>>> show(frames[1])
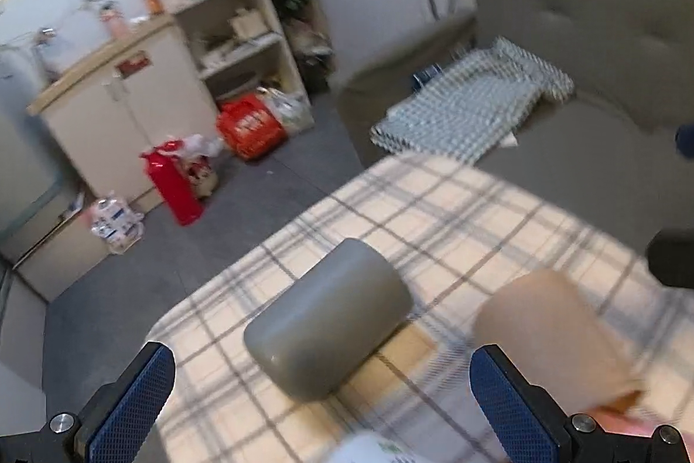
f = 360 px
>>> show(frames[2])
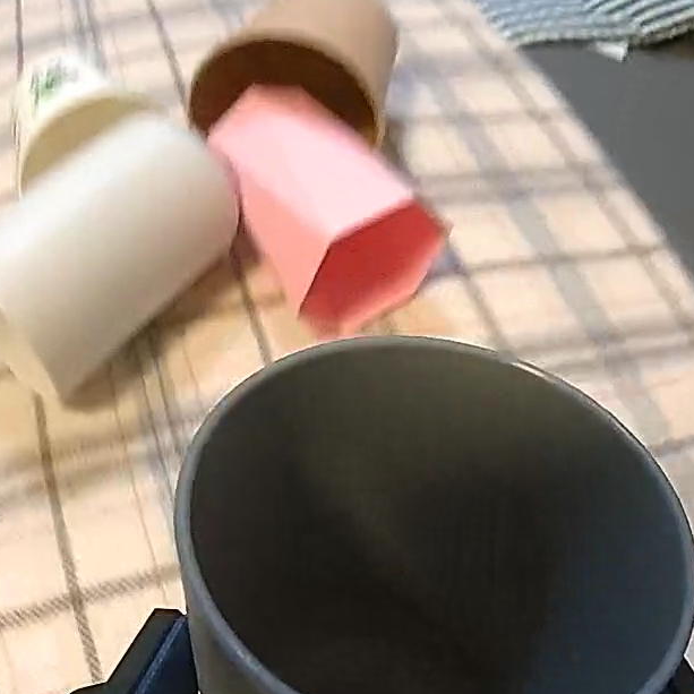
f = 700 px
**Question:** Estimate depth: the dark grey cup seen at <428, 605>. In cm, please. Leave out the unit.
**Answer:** 14.9

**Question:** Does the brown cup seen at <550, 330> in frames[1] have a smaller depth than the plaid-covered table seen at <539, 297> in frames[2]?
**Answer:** Yes

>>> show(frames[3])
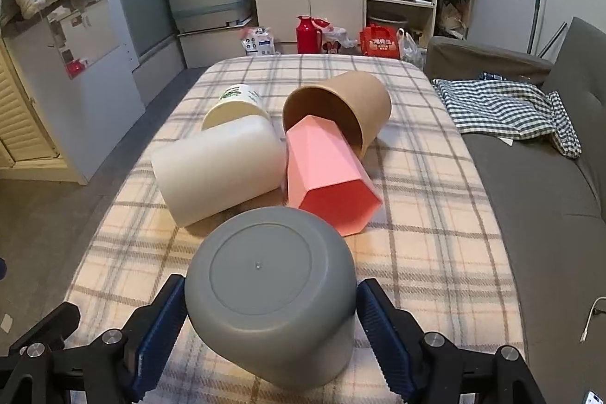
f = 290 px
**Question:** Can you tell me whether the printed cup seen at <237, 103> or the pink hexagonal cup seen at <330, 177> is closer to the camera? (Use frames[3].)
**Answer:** pink hexagonal cup

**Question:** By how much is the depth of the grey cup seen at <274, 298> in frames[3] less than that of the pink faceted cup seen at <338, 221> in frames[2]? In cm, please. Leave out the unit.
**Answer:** 13.7

